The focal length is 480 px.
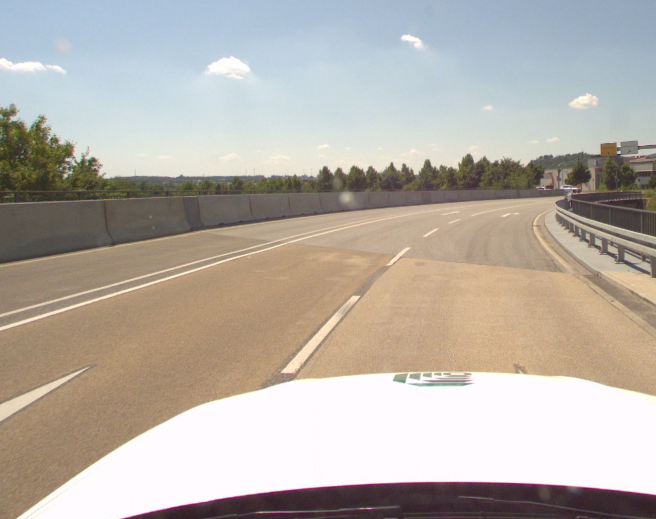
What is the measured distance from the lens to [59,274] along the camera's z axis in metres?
9.91

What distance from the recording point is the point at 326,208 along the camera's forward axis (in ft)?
94.2

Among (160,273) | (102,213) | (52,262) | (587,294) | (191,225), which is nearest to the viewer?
(587,294)

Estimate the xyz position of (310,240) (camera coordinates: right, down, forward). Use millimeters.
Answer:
(-377, -597, 14976)

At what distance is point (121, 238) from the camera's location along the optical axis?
49.3 ft

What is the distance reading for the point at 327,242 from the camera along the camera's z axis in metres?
14.3

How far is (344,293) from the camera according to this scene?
7.52 metres

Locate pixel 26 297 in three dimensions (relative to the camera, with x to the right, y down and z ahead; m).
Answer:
(-4.04, 0.44, 7.84)

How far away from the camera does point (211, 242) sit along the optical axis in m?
15.0

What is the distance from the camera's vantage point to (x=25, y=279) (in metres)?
9.53

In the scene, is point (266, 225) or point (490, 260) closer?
point (490, 260)

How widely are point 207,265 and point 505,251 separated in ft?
22.9

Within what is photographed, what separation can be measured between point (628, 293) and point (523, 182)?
241 ft

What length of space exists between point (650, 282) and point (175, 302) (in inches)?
274

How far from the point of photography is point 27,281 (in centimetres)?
920

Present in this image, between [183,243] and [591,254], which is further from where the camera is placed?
[183,243]

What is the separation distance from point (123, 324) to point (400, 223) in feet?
54.6

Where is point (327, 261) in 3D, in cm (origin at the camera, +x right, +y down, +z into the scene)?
(10, 2, 1069)

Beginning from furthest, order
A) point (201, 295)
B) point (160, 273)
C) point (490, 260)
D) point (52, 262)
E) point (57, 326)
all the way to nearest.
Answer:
1. point (52, 262)
2. point (490, 260)
3. point (160, 273)
4. point (201, 295)
5. point (57, 326)

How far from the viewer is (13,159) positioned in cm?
2036

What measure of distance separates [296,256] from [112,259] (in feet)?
12.8

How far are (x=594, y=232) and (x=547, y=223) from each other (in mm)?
9885

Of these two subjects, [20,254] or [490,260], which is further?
[20,254]
